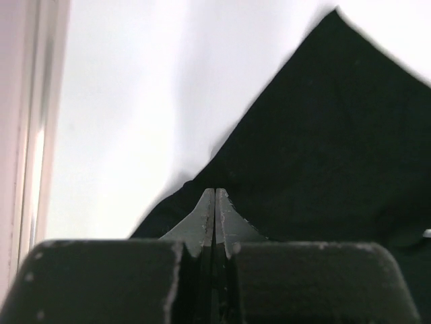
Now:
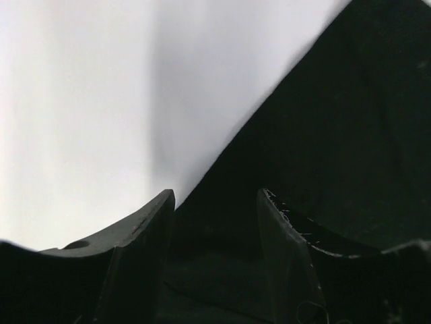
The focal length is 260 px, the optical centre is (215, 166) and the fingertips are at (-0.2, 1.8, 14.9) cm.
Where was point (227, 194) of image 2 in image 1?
[244, 148]
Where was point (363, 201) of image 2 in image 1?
[330, 148]
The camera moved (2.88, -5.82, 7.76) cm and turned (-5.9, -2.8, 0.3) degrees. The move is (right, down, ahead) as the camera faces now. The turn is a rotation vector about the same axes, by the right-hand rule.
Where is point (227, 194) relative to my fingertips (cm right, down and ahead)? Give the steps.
Same point in image 1: (244, 148)
Lens distortion: small
Without the rotation = (244, 148) rotated by (5.9, 2.8, -0.3) degrees = (257, 120)
Parallax in y = 120 − 194 = -74 px
Pixels from centre = 120 − 166 = -46 px
Depth = (focal length × move down − pixels from centre × move ahead) / parallax = (260 × (-5.82) − (-46) × 7.76) / (-74) = (-1513.2 − (-356.96)) / (-74) = -1156.24 / (-74) = 15.6 cm
Right of the camera = (x − centre x) × depth / focal length = (227 − 215) × 15.6 / 260 = 0.7 cm
Down from the camera = (y − centre y) × depth / focal length = (194 − 166) × 15.6 / 260 = 1.7 cm
From the fingertips = (right, down, depth) − fingertips = (0.7, 1.7, 15.6) − (-0.2, 1.8, 14.9) = (0.9, -0.1, 0.7) cm
Between the fingers? yes
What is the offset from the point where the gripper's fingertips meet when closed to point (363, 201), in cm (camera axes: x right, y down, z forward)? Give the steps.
Same point in image 1: (330, 148)
Lens distortion: small
Without the rotation = (330, 148) rotated by (5.9, 2.8, -0.3) degrees = (347, 119)
Parallax in y = 119 − 201 = -82 px
Pixels from centre = 119 − 166 = -47 px
Depth = (focal length × move down − pixels from centre × move ahead) / parallax = (260 × (-5.82) − (-47) × 7.76) / (-82) = (-1513.2 − (-364.72)) / (-82) = -1148.48 / (-82) = 14.0 cm
Right of the camera = (x − centre x) × depth / focal length = (363 − 215) × 14.0 / 260 = 8.0 cm
Down from the camera = (y − centre y) × depth / focal length = (201 − 166) × 14.0 / 260 = 1.9 cm
From the fingertips = (right, down, depth) − fingertips = (8.0, 1.9, 14.0) − (-0.2, 1.8, 14.9) = (8.2, 0.1, -0.9) cm
Between the fingers? no
